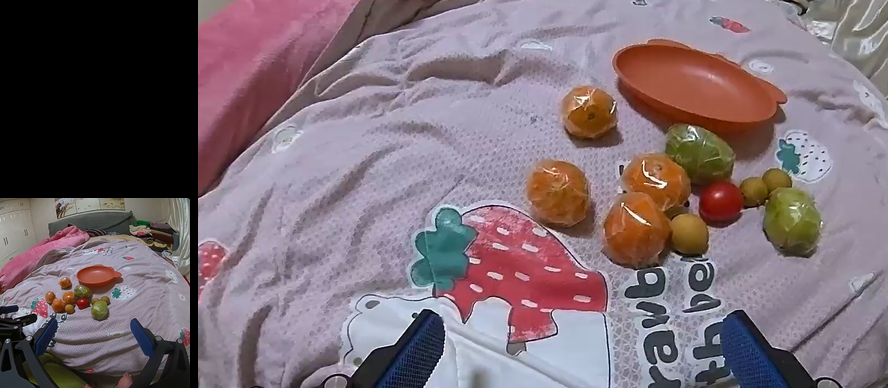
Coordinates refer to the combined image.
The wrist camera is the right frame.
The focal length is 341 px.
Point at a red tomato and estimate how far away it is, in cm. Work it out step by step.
Pixel: (720, 202)
Opposite edges: (718, 181), (723, 225)
Size in the image = √((723 − 718)² + (225 − 181)²) = 44 px
Real size ≈ 3.0 cm
Depth = focal length × real size ÷ size in the image = 341 × 3.0 ÷ 44 = 23.2 cm
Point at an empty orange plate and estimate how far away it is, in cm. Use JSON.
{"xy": [696, 88], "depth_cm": 30.2}
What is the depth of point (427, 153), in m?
0.220
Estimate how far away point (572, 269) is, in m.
0.188
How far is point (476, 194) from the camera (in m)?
0.210
